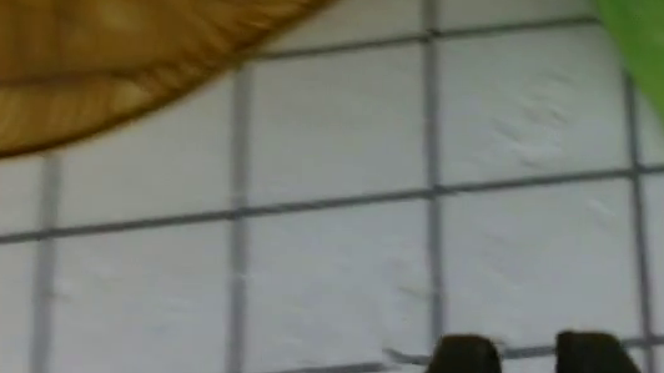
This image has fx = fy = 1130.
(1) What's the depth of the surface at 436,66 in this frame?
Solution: 28.1 cm
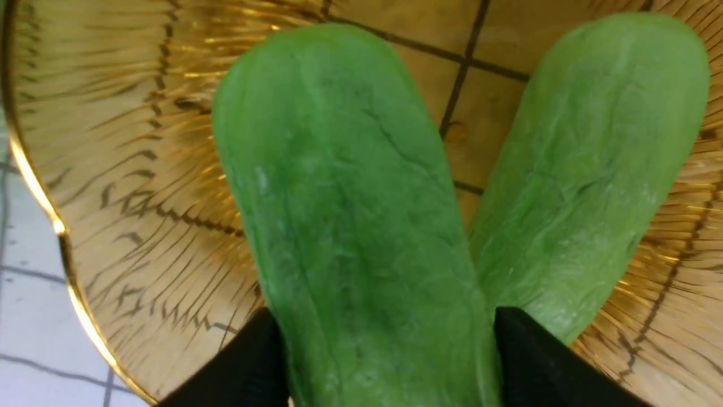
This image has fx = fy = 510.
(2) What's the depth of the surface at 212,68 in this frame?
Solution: 17.1 cm
